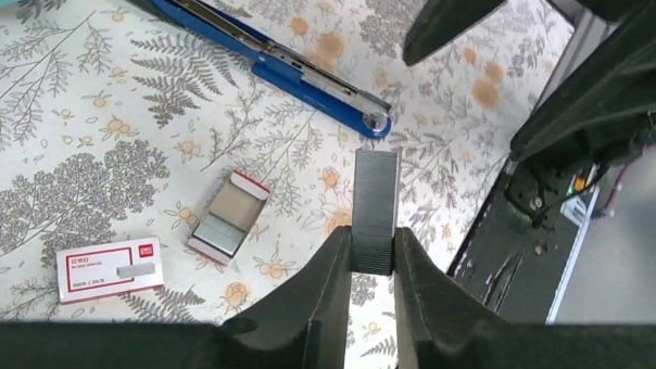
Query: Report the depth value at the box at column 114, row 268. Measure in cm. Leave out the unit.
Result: 34.9
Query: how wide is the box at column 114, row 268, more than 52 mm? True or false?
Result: false
